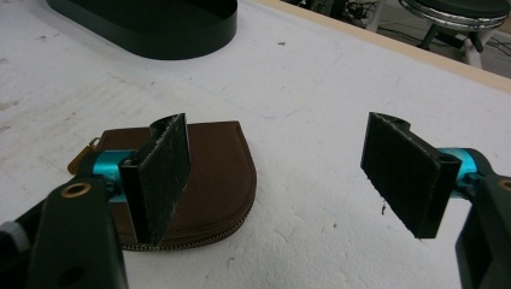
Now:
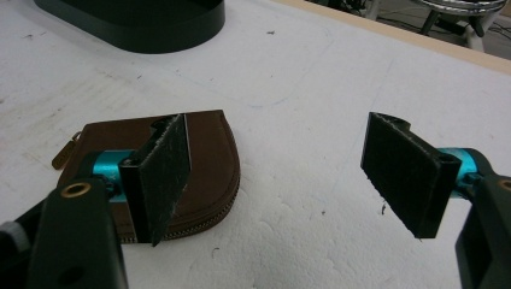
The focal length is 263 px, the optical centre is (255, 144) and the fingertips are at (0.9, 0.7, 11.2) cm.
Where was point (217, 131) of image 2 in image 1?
[234, 143]
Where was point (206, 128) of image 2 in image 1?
[223, 139]
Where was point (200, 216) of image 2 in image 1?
[219, 226]
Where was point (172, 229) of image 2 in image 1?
[190, 239]
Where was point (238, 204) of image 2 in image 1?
[252, 215]
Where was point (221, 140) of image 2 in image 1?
[237, 152]
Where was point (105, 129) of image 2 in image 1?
[123, 136]
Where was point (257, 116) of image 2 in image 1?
[269, 127]
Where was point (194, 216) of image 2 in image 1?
[213, 226]
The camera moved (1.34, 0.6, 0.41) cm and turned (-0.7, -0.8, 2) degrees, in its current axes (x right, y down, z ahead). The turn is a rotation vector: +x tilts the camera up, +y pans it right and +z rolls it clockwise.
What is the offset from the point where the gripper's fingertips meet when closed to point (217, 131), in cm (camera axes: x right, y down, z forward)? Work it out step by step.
Match in image 1: (234, 143)
Lens distortion: small
With the camera's turn undone = (234, 143) rotated by (0.7, 0.8, -2) degrees = (238, 140)
Disparity in x = 238 - 217 = 21 px
Pixels from centre = 238 - 255 = -17 px
Depth = (focal length × move right - pixels from centre × move ahead) / disparity = (263 × 1.34 - (-17) × 0.41) / 21 = (352.42 - (-6.97)) / 21 = 359.39 / 21 = 17.1 cm
Right of the camera = (x - centre x) × depth / focal length = (217 - 255) × 17.1 / 263 = -2.5 cm
Down from the camera = (y - centre y) × depth / focal length = (131 - 144) × 17.1 / 263 = -0.8 cm
From the fingertips = (right, down, depth) - fingertips = (-2.5, -0.8, 17.1) - (0.9, 0.7, 11.2) = (-3.4, -1.5, 5.9) cm
Would the fingertips close on that exact spot? no
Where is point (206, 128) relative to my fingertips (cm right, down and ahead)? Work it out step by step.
Match in image 1: (223, 139)
Lens distortion: small
With the camera's turn undone = (223, 139) rotated by (0.7, 0.8, -2) degrees = (227, 137)
Disparity in x = 227 - 206 = 21 px
Pixels from centre = 227 - 255 = -28 px
Depth = (focal length × move right - pixels from centre × move ahead) / disparity = (263 × 1.34 - (-28) × 0.41) / 21 = (352.42 - (-11.48)) / 21 = 363.9 / 21 = 17.3 cm
Right of the camera = (x - centre x) × depth / focal length = (206 - 255) × 17.3 / 263 = -3.2 cm
Down from the camera = (y - centre y) × depth / focal length = (128 - 144) × 17.3 / 263 = -1.1 cm
From the fingertips = (right, down, depth) - fingertips = (-3.2, -1.1, 17.3) - (0.9, 0.7, 11.2) = (-4.1, -1.8, 6.1) cm
Would the fingertips close on that exact spot? no
